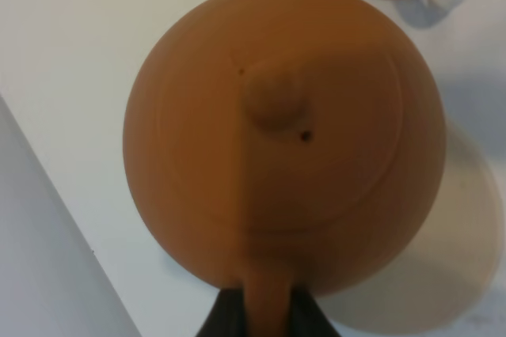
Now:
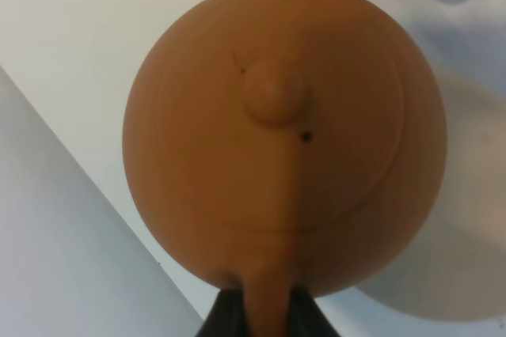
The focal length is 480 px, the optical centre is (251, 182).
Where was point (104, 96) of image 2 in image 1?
[62, 61]
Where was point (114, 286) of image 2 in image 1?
[37, 266]
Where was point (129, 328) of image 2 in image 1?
[46, 313]
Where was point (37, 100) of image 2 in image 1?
out of view
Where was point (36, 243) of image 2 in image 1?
out of view
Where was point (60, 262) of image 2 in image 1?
out of view
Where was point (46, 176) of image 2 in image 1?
out of view
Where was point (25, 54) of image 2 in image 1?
out of view
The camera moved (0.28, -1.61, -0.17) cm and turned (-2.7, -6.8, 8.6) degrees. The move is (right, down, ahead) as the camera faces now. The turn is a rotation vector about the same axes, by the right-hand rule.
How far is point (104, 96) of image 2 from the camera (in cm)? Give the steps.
Same point in image 1: (62, 61)
Lens distortion: small
Without the rotation = (62, 61) rotated by (2.7, 6.8, -8.6) degrees = (106, 67)
Shift in y = 67 - 96 = -29 px
Pixels from centre = 67 - 182 = -115 px
Depth = (focal length · move down - pixels from centre · move ahead) / shift = (480 · (-1.61) - (-115) · (-0.17)) / (-29) = (-772.8 - 19.55) / (-29) = -792.35 / (-29) = 27.3 cm
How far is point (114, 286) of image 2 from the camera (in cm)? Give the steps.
Same point in image 1: (37, 266)
Lens distortion: small
Without the rotation = (37, 266) rotated by (2.7, 6.8, -8.6) degrees = (116, 265)
Shift in y = 265 - 286 = -21 px
Pixels from centre = 265 - 182 = 83 px
Depth = (focal length · move down - pixels from centre · move ahead) / shift = (480 · (-1.61) - 83 · (-0.17)) / (-21) = (-772.8 - (-14.11)) / (-21) = -758.69 / (-21) = 36.1 cm
